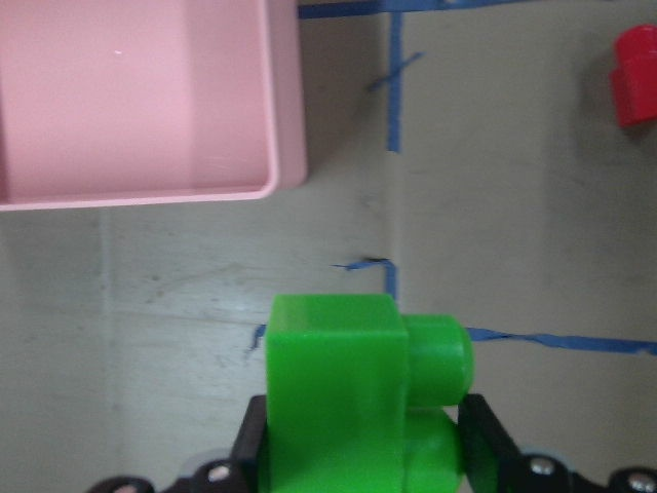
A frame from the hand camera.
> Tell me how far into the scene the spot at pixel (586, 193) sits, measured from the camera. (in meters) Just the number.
0.333
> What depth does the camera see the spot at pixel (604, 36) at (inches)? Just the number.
12.6
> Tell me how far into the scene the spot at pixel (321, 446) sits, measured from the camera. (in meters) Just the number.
0.131
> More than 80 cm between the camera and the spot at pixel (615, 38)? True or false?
false
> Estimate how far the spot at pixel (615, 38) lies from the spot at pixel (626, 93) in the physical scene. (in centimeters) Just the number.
4.7
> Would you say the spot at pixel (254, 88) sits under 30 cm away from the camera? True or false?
false
